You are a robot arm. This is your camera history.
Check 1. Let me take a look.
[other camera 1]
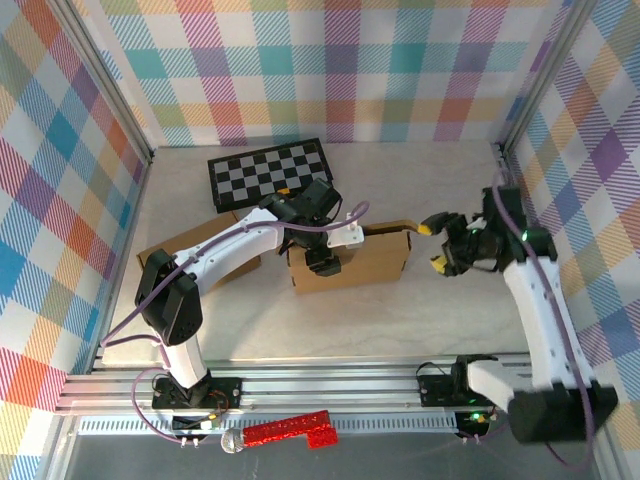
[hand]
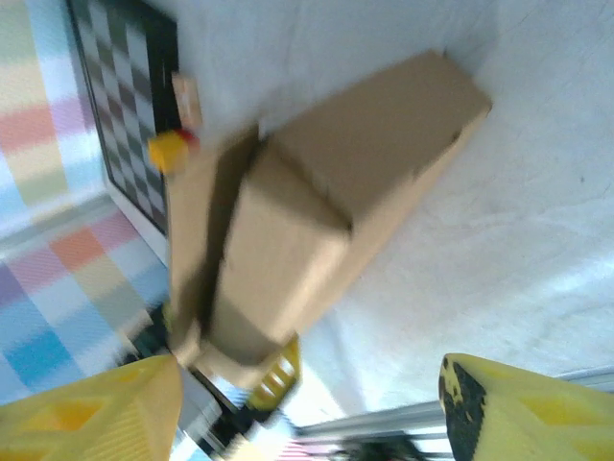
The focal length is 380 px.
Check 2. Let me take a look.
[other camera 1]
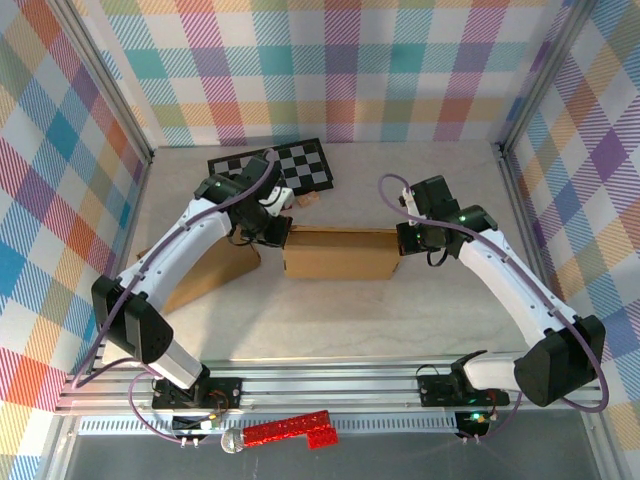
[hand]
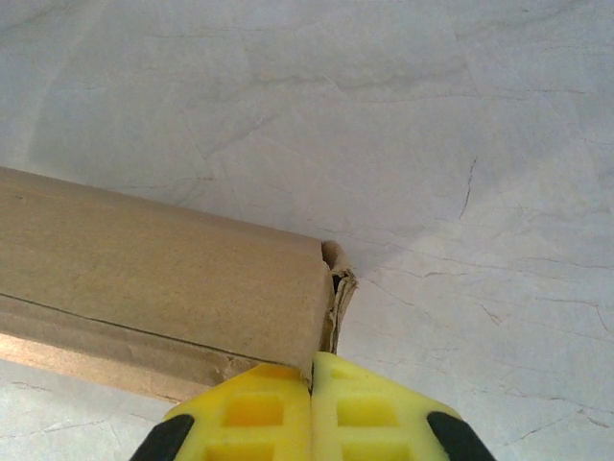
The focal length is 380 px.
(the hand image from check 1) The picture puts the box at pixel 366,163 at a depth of 16.3 cm.
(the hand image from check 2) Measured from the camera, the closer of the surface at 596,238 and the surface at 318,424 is the surface at 318,424.
